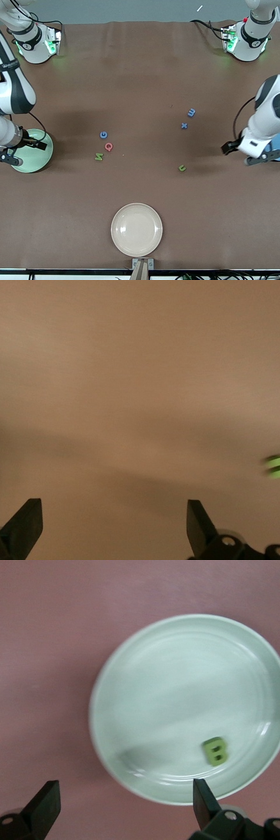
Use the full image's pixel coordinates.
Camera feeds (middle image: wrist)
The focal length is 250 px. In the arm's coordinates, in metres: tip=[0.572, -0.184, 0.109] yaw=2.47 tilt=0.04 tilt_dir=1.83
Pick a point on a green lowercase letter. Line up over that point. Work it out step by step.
Green lowercase letter: pixel (279, 466)
Spot straight below the gripper: (117, 464)
Offset right in the picture ≈ 0.187 m
Offset up in the picture ≈ -0.009 m
Picture right, in the arm's axes = (cos(yaw), sin(yaw)) = (cos(2.47), sin(2.47)) = (-0.783, 0.622)
Picture up, in the arm's axes = (-sin(yaw), cos(yaw)) = (-0.622, -0.783)
Move = offset right * picture right + offset up * picture up = 0.187 * (-0.783, 0.622) + (-0.009) * (-0.622, -0.783) = (-0.141, 0.123) m
Goal = tip + move = (0.572, -0.184) + (-0.141, 0.123) = (0.431, -0.061) m
Distance to move = sqrt((-0.141)^2 + 0.123^2) = 0.187 m
Lined up already (within 0.02 m)? 0.187 >= 0.02, so no
